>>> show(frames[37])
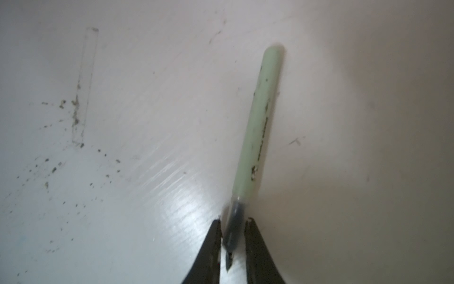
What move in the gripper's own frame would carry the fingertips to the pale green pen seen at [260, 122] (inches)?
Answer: Right: 0.7 inches / up: 2.1 inches / forward: 1.0 inches.
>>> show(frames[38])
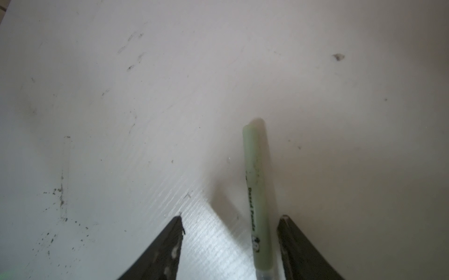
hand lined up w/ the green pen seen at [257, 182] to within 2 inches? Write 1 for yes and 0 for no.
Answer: 1
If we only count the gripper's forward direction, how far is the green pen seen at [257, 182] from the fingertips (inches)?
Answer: 0.6 inches.
